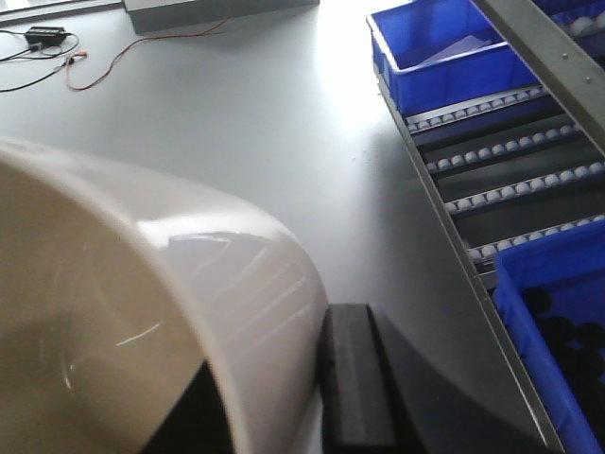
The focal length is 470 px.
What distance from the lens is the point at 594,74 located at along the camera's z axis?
24.22 inches

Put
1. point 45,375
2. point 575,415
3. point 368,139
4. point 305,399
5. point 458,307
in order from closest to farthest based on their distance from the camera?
point 305,399 → point 45,375 → point 575,415 → point 458,307 → point 368,139

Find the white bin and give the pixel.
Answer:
(142, 265)

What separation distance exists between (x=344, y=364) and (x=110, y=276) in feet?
0.332

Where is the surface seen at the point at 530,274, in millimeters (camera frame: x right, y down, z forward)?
(520, 145, 1069)

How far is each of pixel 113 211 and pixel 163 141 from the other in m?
1.740

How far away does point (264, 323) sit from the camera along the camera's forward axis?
8.3cm

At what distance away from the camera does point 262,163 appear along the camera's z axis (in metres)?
1.585

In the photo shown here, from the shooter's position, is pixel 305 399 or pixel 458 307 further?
pixel 458 307

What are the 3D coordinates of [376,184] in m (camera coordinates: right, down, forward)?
(0.230, -0.080, 1.431)

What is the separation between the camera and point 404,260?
4.022ft

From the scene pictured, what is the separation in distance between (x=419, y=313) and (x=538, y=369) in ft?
1.051

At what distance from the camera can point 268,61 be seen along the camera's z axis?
2.041 meters

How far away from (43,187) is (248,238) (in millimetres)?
77

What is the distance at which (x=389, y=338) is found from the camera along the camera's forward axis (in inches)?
3.71

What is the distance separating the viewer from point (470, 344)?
1.046 metres

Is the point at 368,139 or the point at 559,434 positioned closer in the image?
the point at 559,434

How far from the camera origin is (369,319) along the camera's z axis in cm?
10.3
